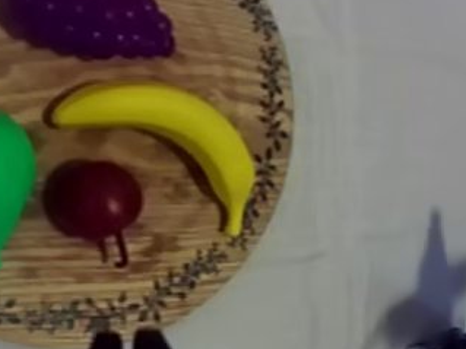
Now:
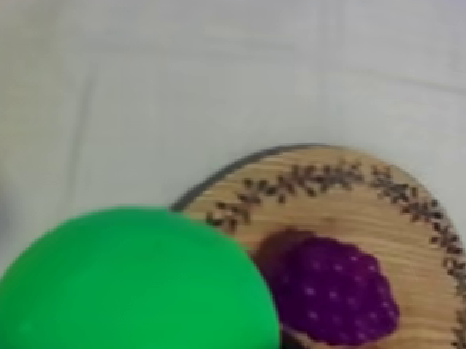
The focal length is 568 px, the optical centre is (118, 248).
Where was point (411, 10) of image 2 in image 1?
out of view
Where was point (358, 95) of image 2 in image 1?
out of view
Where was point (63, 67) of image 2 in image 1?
out of view
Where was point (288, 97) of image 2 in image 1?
out of view
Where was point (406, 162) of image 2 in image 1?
out of view
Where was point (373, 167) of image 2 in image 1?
out of view
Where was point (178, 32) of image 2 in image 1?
out of view
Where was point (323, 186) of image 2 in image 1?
out of view
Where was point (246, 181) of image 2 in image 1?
out of view
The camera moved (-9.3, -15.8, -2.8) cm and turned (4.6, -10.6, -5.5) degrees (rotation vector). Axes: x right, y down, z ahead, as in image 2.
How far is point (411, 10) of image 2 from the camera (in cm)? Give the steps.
Match in image 1: out of view, so can't triangulate
Depth ≈ 41.1 cm
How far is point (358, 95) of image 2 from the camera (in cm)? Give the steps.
Match in image 1: out of view, so can't triangulate
Depth ≈ 40.1 cm
